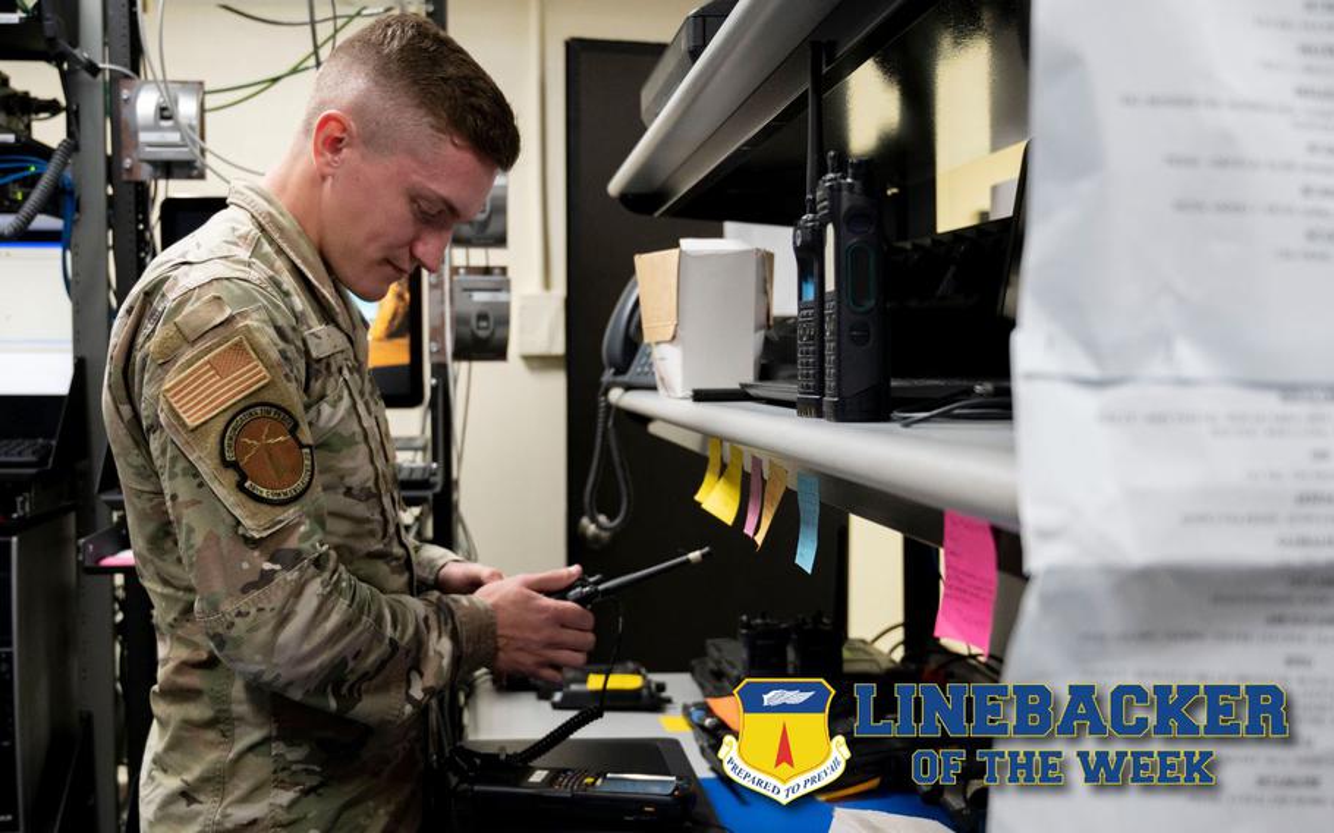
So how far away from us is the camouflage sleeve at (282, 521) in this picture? approx. 120 centimeters
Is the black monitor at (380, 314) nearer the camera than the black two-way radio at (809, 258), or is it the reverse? the black two-way radio
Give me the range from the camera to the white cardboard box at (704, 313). approx. 148 centimeters
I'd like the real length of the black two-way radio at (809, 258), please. approx. 26 centimeters
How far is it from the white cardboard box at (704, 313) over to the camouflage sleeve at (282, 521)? approx. 48 centimeters
